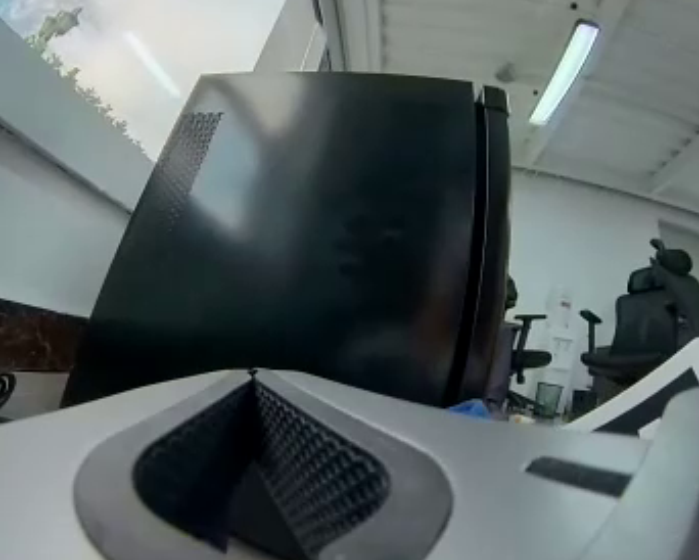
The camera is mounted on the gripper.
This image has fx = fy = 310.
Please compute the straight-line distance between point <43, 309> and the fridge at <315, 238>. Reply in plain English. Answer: The vector from point <43, 309> to the fridge at <315, 238> has a length of 39.3 cm.
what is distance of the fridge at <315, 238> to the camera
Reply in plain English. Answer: The camera sees the fridge at <315, 238> at a depth of 26.8 cm.
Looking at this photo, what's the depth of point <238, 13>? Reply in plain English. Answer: The depth of point <238, 13> is 100.0 cm.
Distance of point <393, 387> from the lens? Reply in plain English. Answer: Seen from the camera, point <393, 387> lies at a depth of 24.3 cm.
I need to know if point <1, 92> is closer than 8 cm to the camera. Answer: No
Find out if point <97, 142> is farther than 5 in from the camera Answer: Yes
